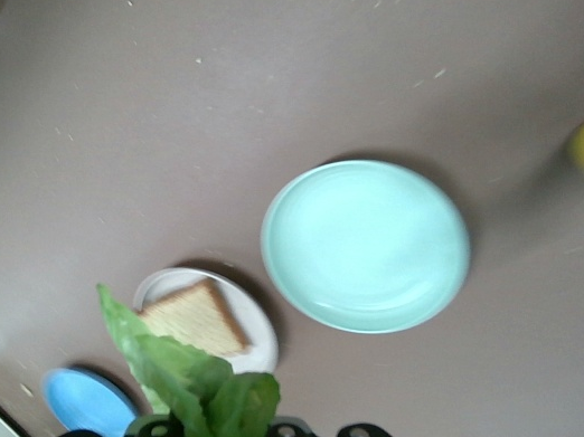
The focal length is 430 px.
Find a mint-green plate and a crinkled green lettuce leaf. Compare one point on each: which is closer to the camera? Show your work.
Mint-green plate: pixel (365, 243), depth: about 45.1 cm
Crinkled green lettuce leaf: pixel (224, 408), depth: about 12.0 cm
Comparison: 12.0 < 45.1
Closer: crinkled green lettuce leaf
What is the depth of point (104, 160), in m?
0.526
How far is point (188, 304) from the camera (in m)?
0.552
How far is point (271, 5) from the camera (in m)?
0.380
